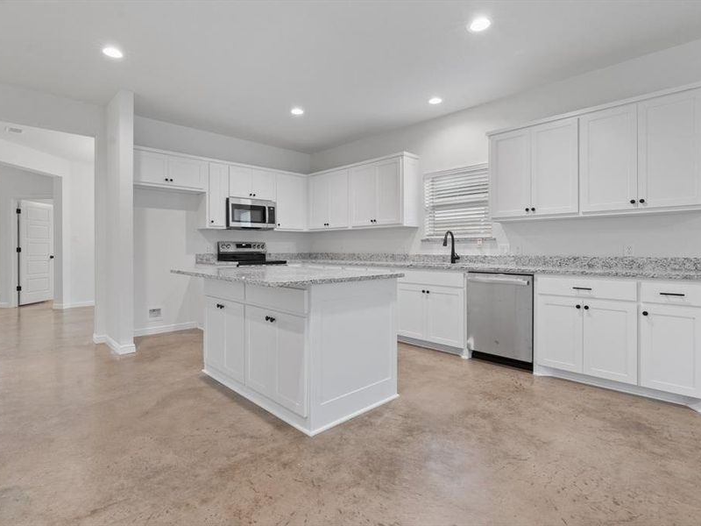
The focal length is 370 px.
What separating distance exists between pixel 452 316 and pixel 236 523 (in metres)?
2.98

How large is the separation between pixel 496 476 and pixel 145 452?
1903 mm

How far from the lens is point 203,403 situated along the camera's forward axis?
8.99 feet

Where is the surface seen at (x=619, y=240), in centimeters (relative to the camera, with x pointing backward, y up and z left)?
(-345, 20, -245)

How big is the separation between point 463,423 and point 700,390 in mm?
1700

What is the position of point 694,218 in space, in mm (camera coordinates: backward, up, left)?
(-3089, 358, -2781)

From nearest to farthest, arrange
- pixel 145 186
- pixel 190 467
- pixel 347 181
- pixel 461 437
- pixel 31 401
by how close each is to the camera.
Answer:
pixel 190 467
pixel 461 437
pixel 31 401
pixel 145 186
pixel 347 181

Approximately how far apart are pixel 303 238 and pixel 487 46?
436 centimetres

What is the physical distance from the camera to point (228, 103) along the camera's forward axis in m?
4.36

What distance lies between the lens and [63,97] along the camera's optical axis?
408 cm

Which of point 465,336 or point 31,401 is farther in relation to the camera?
point 465,336

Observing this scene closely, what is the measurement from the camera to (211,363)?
10.7ft

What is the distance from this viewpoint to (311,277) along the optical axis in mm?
2318

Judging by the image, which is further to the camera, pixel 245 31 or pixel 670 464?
pixel 245 31

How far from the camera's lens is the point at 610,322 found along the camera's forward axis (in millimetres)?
3006

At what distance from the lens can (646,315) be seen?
9.31ft

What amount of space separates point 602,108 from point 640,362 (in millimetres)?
2131

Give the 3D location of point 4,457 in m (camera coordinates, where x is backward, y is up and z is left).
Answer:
(-2.00, -1.07, 1.91)

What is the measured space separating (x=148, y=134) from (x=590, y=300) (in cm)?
535

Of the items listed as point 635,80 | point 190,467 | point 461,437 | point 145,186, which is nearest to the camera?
point 190,467

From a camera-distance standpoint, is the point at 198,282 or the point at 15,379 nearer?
the point at 15,379

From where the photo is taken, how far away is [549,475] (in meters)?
1.91

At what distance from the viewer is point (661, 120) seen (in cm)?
302
